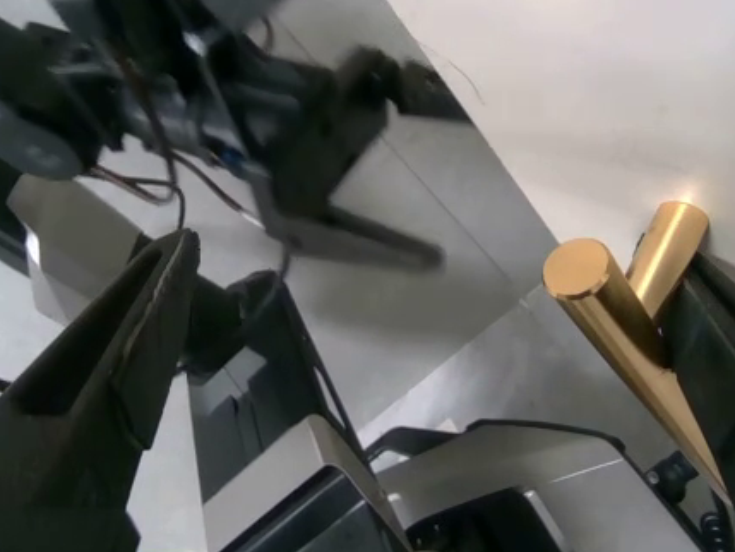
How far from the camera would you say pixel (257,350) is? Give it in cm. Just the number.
63.1
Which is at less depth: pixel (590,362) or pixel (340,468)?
pixel (340,468)
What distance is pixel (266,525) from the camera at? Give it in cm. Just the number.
44.0
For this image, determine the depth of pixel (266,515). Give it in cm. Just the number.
44.7
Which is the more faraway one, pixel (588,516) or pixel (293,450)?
pixel (588,516)
